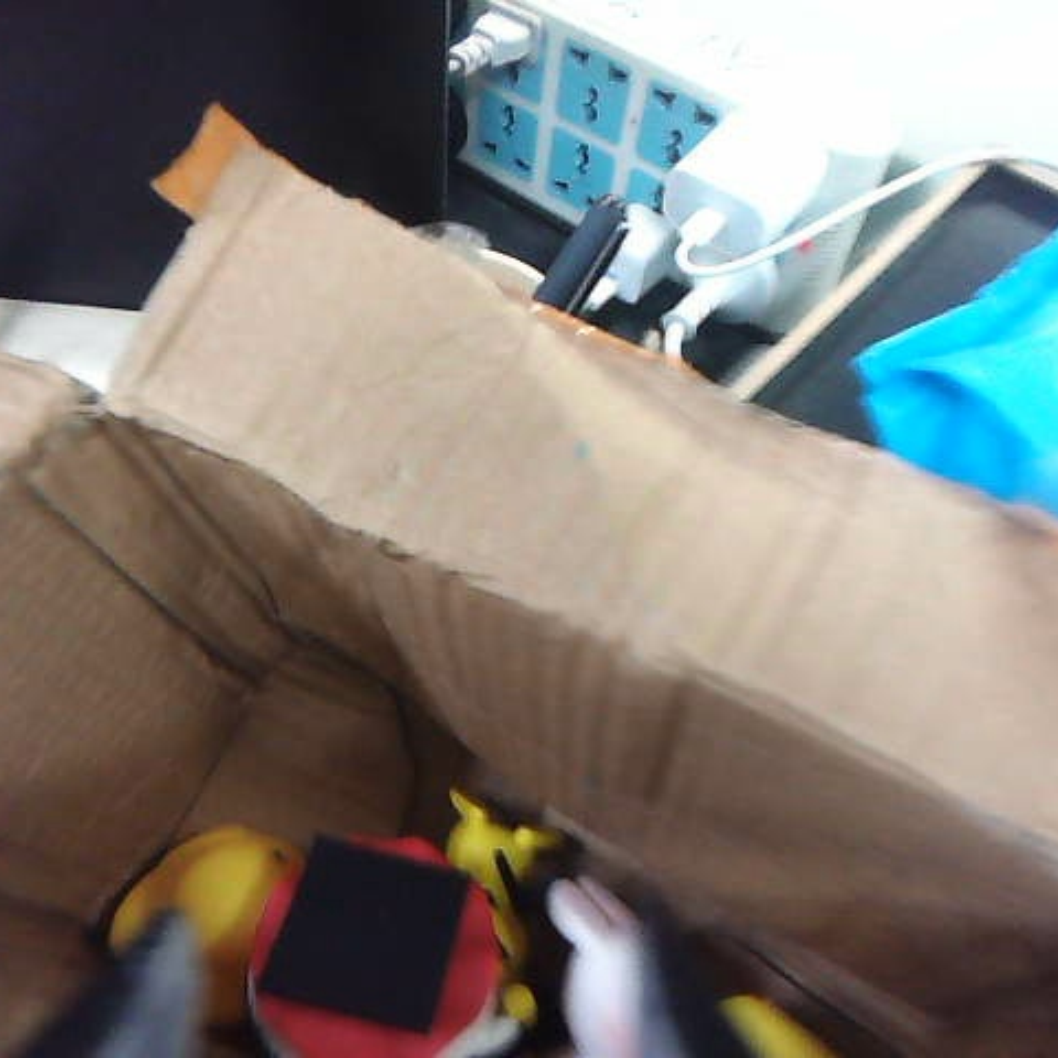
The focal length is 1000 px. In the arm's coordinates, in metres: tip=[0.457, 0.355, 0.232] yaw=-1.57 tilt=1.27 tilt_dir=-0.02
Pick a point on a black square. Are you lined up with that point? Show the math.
Black square: at (371, 946)
Where the gripper would land if lowered vertically: (417, 997)
Error right in the image ≈ -0.010 m
Error up in the image ≈ 0.031 m
Image right, in the arm's axes = (cos(yaw), sin(yaw)) = (cos(-1.57), sin(-1.57)) = (0.001, -1.000)
Image up, in the arm's axes = (-sin(yaw), cos(yaw)) = (1.000, 0.001)
Move = error right · image right + error up · image up = -0.010 · (0.001, -1.000) + 0.031 · (1.000, 0.001) = (0.031, 0.010) m
Goal = tip + move = (0.457, 0.355) + (0.031, 0.010) = (0.488, 0.365) m
Distance to move = √(0.031² + 0.010²) = 0.033 m
Lined up (within 0.02 m)? 0.033 ≥ 0.02, so no
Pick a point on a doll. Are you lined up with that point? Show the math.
Doll: at (490, 849)
Where the gripper would land if lowered vertically: (417, 997)
Error right in the image ≈ 0.013 m
Error up in the image ≈ 0.066 m
Image right, in the arm's axes = (cos(yaw), sin(yaw)) = (cos(-1.57), sin(-1.57)) = (0.001, -1.000)
Image up, in the arm's axes = (-sin(yaw), cos(yaw)) = (1.000, 0.001)
Move = error right · image right + error up · image up = 0.013 · (0.001, -1.000) + 0.066 · (1.000, 0.001) = (0.066, -0.013) m
Goal = tip + move = (0.457, 0.355) + (0.066, -0.013) = (0.523, 0.342) m
Distance to move = √(0.066² + (-0.013)²) = 0.067 m
Lined up (within 0.02 m)? 0.067 ≥ 0.02, so no
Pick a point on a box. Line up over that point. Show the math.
Box: at (525, 549)
Where the gripper would land if lowered vertically: (417, 997)
Error right in the image ≈ 0.012 m
Error up in the image ≈ 0.071 m
Image right, in the arm's axes = (cos(yaw), sin(yaw)) = (cos(-1.57), sin(-1.57)) = (0.001, -1.000)
Image up, in the arm's axes = (-sin(yaw), cos(yaw)) = (1.000, 0.001)
Move = error right · image right + error up · image up = 0.012 · (0.001, -1.000) + 0.071 · (1.000, 0.001) = (0.071, -0.012) m
Goal = tip + move = (0.457, 0.355) + (0.071, -0.012) = (0.528, 0.343) m
Distance to move = √(0.071² + (-0.012)²) = 0.072 m
Lined up already (within 0.02 m)? 0.072 ≥ 0.02, so no
